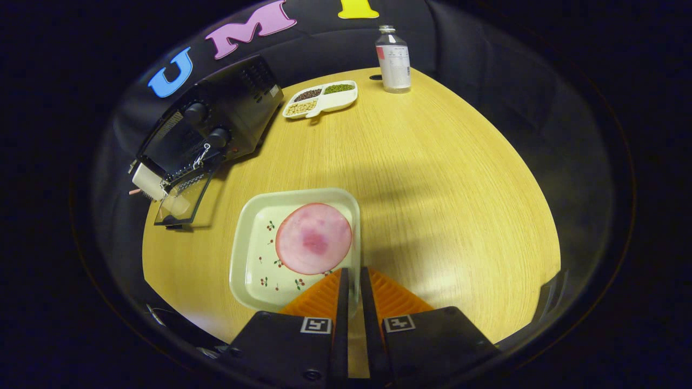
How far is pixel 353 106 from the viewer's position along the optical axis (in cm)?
29.0

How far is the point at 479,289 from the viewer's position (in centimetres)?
11.6

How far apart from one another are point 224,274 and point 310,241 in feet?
0.501

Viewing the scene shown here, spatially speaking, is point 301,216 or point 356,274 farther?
point 301,216

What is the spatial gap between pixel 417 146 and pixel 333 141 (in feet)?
0.393

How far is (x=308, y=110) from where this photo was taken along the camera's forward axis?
0.287 metres

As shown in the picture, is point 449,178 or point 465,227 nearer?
point 465,227

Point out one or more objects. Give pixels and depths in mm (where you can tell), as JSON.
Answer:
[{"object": "table", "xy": [432, 173], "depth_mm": 188}, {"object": "tray", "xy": [253, 237], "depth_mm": 193}, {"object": "bottle", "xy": [394, 59]}]

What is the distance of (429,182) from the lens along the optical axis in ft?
0.601

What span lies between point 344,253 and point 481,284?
0.145 meters

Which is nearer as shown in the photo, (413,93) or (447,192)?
(447,192)

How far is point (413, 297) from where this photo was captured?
8.9cm

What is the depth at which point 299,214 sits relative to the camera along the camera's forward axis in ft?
0.636

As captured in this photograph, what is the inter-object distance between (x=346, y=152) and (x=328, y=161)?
0.029 meters

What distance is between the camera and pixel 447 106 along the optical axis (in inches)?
9.69

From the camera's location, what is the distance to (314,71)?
19.38 inches

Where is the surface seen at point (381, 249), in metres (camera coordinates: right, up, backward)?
(0.029, -0.052, -0.161)

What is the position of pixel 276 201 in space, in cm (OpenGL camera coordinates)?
(-9.1, 0.1, -20.2)
